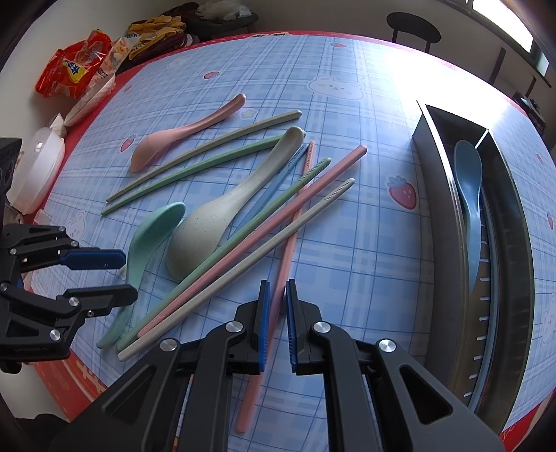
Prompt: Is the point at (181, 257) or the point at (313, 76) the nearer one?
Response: The point at (181, 257)

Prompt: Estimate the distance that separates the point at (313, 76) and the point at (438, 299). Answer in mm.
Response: 269 millimeters

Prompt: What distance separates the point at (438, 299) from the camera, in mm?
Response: 105 millimeters

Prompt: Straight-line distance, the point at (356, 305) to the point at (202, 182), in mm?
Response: 151 millimeters

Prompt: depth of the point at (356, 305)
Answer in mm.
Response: 121 millimeters

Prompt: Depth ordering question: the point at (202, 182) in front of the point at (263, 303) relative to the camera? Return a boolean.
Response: False

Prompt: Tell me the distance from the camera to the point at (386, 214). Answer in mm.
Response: 139 millimeters

